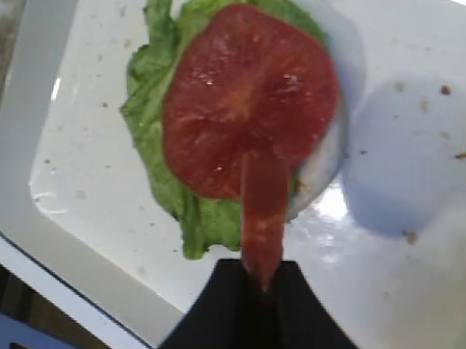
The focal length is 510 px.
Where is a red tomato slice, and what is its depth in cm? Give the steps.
Pixel: (254, 86)
Edge pixels: (198, 193), (291, 26)
Size in pixels = sqrt((291 - 198)^2 + (193 - 26)^2) = 191 px
Real size: about 7.9 cm
Depth = focal length * real size / size in pixels = 510 * 7.9 / 191 = 21.1 cm
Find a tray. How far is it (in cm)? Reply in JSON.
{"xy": [426, 247], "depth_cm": 21.0}
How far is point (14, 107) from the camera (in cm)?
26.8
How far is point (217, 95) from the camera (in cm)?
19.9
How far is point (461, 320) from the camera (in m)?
0.208
